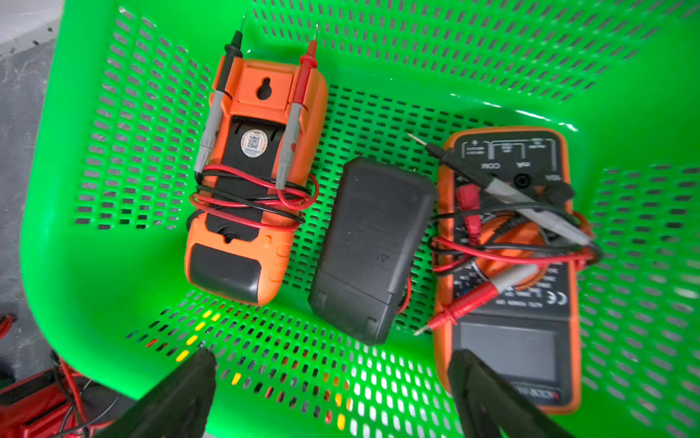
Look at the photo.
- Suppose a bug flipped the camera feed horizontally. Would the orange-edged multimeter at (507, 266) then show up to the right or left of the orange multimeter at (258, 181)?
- left
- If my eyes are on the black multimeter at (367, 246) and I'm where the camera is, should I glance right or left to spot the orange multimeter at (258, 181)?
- left
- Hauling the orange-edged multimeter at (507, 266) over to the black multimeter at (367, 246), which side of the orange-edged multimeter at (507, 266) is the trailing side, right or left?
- right
